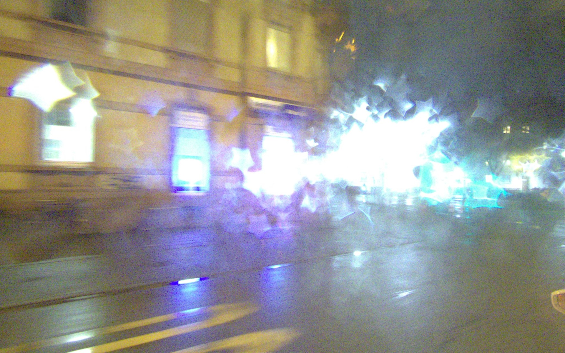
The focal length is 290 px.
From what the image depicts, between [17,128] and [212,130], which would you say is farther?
[212,130]

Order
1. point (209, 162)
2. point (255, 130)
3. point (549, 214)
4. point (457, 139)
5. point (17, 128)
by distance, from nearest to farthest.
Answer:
point (17, 128) < point (209, 162) < point (255, 130) < point (549, 214) < point (457, 139)

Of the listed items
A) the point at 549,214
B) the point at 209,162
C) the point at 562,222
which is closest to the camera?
the point at 209,162

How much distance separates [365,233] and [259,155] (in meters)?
4.63

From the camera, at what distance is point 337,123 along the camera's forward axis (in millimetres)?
13370

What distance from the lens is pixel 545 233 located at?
8.71m

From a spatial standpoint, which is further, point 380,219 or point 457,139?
point 457,139

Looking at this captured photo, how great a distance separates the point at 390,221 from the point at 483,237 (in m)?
3.00

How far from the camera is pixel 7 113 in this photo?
7356 mm

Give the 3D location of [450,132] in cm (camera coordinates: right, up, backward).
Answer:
(3200, 854, -5601)

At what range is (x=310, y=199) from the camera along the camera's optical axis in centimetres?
1188

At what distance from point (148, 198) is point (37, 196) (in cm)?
262

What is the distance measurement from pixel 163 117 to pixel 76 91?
2.34 m

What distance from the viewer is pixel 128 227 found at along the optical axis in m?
8.58

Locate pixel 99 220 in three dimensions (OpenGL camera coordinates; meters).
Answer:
(-5.23, -1.13, -8.20)

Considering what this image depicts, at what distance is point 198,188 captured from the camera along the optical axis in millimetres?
10094

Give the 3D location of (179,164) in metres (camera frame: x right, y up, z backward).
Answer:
(-3.65, 0.45, -10.04)

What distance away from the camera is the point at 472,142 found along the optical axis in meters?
56.3

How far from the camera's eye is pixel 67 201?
7.69 meters

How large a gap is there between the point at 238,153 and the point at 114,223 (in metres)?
4.41

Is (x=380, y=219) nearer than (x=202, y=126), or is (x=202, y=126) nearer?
(x=202, y=126)

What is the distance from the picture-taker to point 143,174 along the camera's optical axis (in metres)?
8.96

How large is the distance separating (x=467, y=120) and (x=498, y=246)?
5887cm
